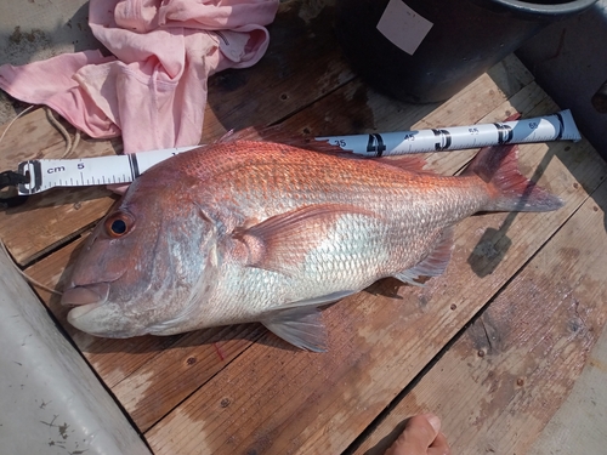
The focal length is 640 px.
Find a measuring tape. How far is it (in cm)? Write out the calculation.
Position in the image: (347, 143)
Edges: (22, 172), (576, 129)
Size in pixels = √((576 − 22)² + (172 − 129)²) = 556 px
True size ≈ 72.0 cm
Depth = focal length × true size / size in pixels = 640 × 72.0 / 556 = 82.9 cm
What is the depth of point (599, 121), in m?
0.97
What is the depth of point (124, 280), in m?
0.63
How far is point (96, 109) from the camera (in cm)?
77.6
